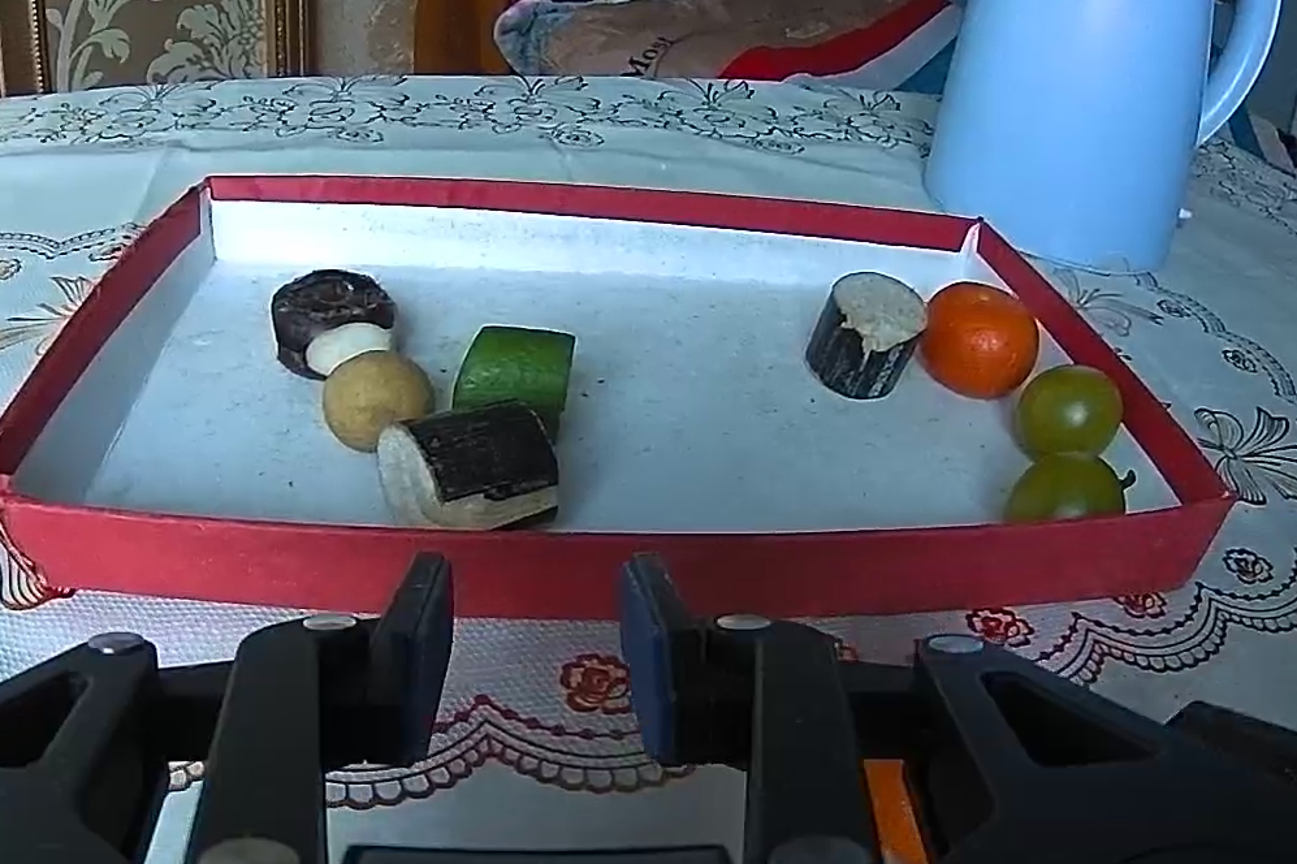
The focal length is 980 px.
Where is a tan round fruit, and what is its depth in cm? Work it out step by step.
Position in the image: (376, 389)
Edges: (328, 427), (416, 367)
Size in pixels = √((416 - 328)² + (427 - 367)²) = 107 px
Actual size ≈ 3.0 cm
Distance = focal length · actual size / size in pixels = 980 · 3.0 / 107 = 27.5 cm
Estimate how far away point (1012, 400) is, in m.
0.317
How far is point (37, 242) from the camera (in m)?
0.387
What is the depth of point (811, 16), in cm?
148.0
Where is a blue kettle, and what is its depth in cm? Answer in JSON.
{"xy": [1077, 113], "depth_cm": 42.1}
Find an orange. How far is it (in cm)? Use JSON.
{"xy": [984, 331], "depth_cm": 30.7}
